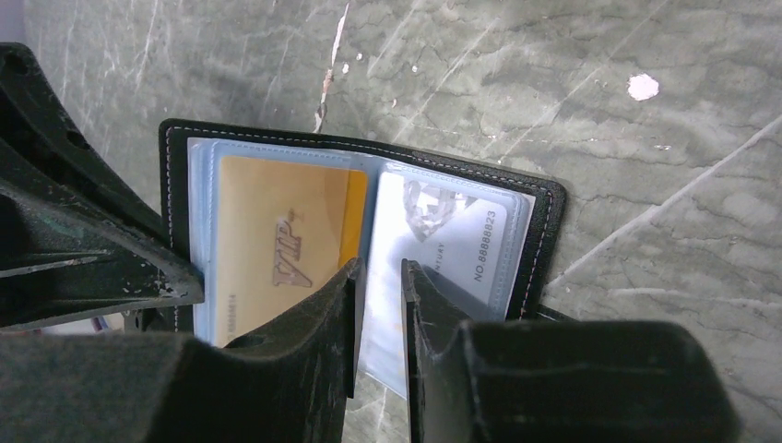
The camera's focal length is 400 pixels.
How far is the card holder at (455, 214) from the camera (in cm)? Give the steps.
Real size: about 14.4 cm
Edge pixels: (164, 219), (537, 300)
Apparent size = sqrt((537 - 164)^2 + (300 - 219)^2) = 382 px
Distance = focal length * real size / apparent size = 400 * 14.4 / 382 = 15.1 cm
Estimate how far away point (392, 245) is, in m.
0.159
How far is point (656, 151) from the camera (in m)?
0.107
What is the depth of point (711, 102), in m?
0.099
